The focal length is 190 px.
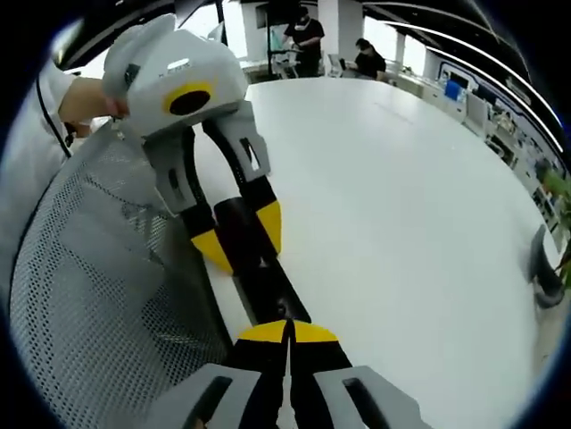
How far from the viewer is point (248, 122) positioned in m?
0.122

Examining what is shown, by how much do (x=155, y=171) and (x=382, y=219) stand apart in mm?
225

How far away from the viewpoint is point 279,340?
0.078 meters

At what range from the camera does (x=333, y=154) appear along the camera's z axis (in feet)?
0.884

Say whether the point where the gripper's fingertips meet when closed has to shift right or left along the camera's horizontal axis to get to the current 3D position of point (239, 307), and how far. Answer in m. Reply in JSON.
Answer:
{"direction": "left", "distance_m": 0.052}

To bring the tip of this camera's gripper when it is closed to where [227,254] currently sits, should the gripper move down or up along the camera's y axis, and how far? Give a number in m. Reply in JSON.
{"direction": "up", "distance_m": 0.034}

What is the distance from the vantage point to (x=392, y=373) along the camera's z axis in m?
0.105

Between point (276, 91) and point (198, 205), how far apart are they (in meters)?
0.593

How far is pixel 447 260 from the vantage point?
15.8cm

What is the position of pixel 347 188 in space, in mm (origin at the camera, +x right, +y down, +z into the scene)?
(76, -51, 225)

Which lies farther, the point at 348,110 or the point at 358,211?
the point at 348,110

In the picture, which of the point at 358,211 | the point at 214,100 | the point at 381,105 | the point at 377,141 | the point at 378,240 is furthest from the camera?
the point at 381,105

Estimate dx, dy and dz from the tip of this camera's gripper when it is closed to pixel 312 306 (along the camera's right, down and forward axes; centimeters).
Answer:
(1.0, 0.9, 2.0)

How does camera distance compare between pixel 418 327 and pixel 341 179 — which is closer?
pixel 418 327

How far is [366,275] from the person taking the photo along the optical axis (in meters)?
0.160

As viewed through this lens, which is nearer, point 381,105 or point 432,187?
point 432,187

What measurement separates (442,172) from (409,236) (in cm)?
20.4

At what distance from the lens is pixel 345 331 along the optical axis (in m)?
0.133

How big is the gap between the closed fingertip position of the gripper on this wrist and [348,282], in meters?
0.053

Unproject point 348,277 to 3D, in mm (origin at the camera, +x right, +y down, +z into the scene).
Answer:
(55, 44, 160)

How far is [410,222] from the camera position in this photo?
192mm

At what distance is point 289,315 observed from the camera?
0.129 meters

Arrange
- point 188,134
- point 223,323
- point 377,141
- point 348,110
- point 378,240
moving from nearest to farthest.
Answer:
point 188,134
point 223,323
point 378,240
point 377,141
point 348,110

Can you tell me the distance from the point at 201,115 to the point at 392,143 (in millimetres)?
343

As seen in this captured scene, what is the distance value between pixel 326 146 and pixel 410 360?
310 millimetres

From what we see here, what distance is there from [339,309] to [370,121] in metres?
0.416

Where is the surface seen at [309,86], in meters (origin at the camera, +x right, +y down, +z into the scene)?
(0.085, -0.543, 0.564)
